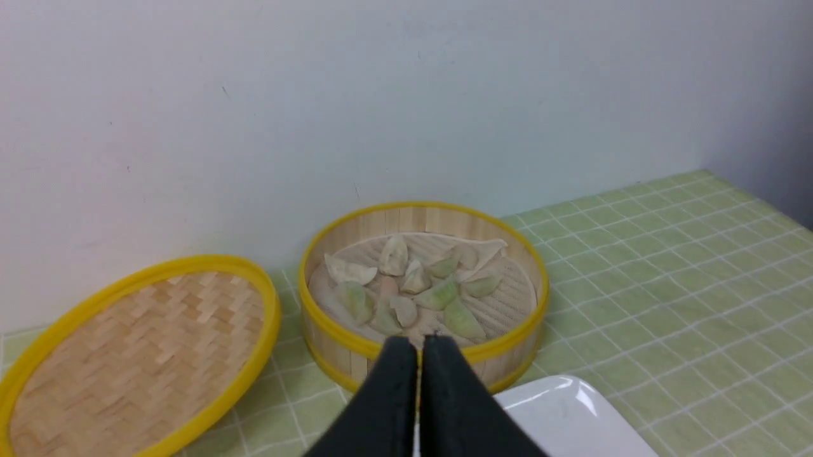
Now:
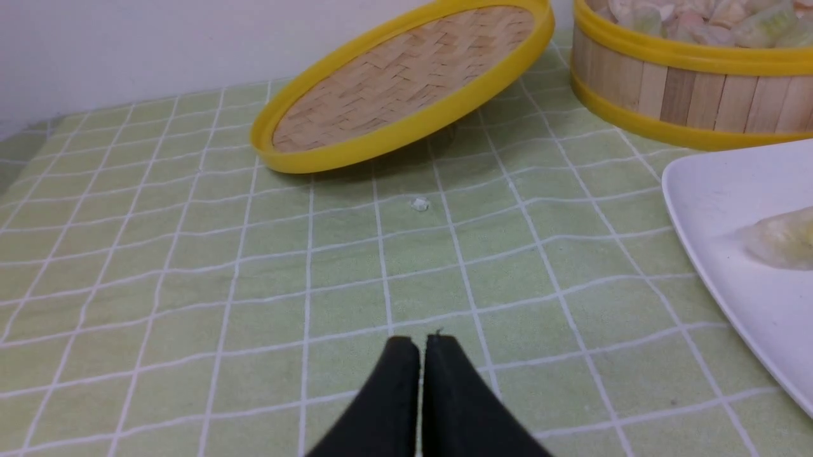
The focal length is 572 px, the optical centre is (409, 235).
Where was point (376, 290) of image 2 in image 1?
out of view
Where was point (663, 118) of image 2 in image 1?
hidden
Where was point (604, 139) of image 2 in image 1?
[328, 401]
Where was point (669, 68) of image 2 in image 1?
[368, 359]
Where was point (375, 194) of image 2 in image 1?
out of view
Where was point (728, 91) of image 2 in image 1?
hidden
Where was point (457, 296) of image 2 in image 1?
out of view
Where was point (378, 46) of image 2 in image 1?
[123, 297]
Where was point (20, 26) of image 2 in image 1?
out of view
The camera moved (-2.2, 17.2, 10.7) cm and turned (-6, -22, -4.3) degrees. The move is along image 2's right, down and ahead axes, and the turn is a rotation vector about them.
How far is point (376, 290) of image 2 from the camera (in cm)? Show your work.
Match in image 1: out of view, so can't triangulate
Estimated depth ≈ 34.0 cm
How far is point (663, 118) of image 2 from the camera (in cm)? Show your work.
Match in image 1: hidden, so can't triangulate
Estimated depth ≈ 40.8 cm
